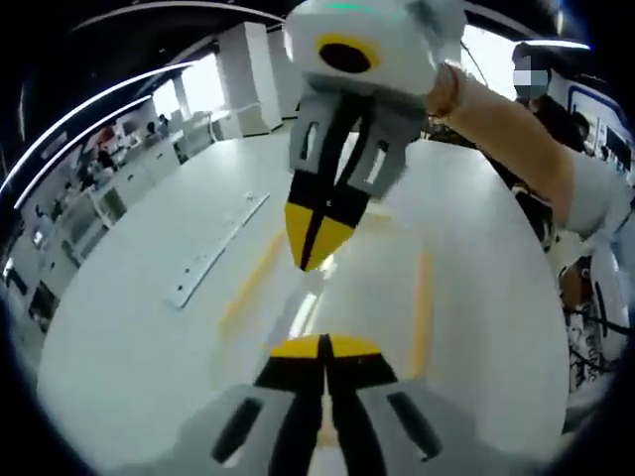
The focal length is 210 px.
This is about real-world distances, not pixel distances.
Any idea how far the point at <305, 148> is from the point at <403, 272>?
~19.4 cm
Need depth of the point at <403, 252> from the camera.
~27.0 cm
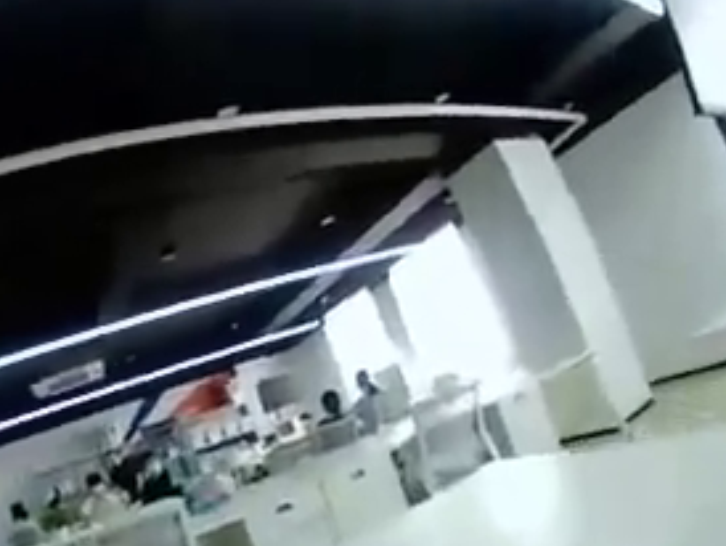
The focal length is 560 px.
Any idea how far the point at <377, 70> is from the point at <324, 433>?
~290.1 cm
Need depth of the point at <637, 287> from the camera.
~496.7 cm
